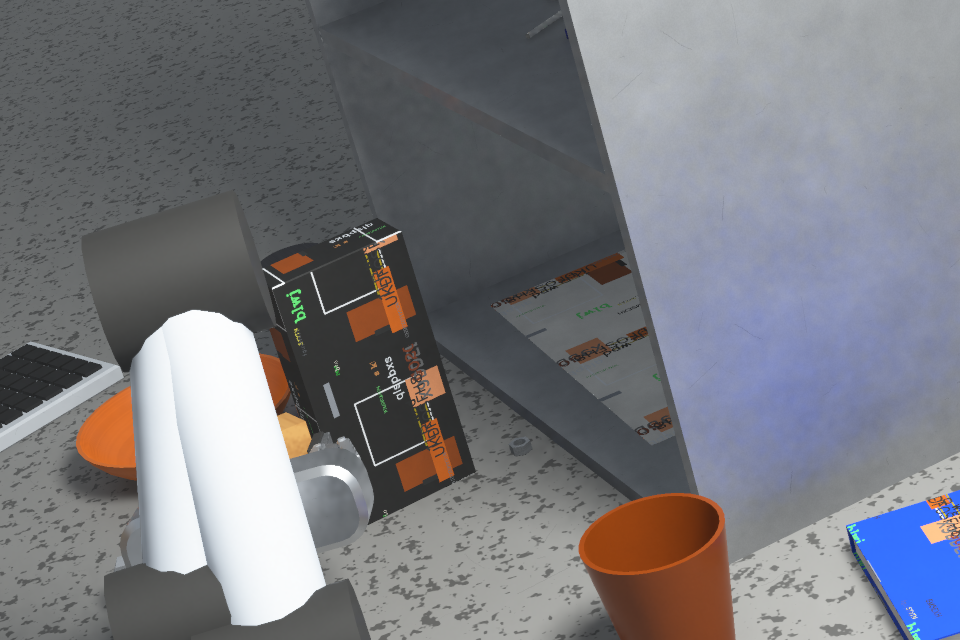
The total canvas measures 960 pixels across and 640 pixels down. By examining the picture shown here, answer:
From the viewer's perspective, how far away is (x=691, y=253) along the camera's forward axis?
1298 mm

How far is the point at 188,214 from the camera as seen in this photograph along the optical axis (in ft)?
3.847

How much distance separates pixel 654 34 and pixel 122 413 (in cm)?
63.5

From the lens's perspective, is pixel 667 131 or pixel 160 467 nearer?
pixel 160 467

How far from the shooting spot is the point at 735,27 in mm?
1269

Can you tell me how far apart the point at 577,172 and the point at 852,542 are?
25.9cm

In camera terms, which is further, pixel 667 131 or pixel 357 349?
pixel 357 349

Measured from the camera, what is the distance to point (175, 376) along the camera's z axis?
1.159 meters

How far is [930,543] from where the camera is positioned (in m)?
1.295

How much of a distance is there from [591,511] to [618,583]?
23.2cm

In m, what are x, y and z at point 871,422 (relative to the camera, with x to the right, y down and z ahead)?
(0.227, 0.059, 1.378)

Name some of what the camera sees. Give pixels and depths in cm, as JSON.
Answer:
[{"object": "box", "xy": [369, 362], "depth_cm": 149.6}]

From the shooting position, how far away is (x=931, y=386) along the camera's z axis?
1.388 metres

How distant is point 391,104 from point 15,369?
0.397 meters

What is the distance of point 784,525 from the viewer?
1.374 m

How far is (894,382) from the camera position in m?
1.377

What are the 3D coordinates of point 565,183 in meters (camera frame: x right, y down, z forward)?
(0.064, -0.103, 1.793)

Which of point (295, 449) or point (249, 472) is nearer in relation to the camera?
point (249, 472)
